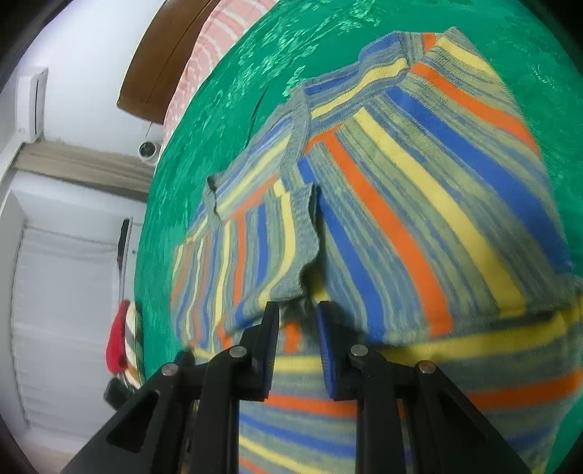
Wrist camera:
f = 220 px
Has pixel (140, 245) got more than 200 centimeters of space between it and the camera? No
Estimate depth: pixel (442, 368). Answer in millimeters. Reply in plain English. In camera coordinates, pixel (442, 368) has a depth of 71 millimeters.
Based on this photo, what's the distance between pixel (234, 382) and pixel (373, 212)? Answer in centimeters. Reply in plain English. Pixel (373, 212) lies at a distance from pixel (234, 382) of about 9.9 centimeters.
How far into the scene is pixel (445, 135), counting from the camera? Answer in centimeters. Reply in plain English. The distance from the camera to pixel (445, 135) is 8.2 centimeters.
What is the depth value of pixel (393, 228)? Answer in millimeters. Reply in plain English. The camera is separated from pixel (393, 228) by 100 millimeters.
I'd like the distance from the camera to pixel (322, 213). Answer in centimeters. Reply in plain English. The range from the camera to pixel (322, 213) is 13.4 centimeters.
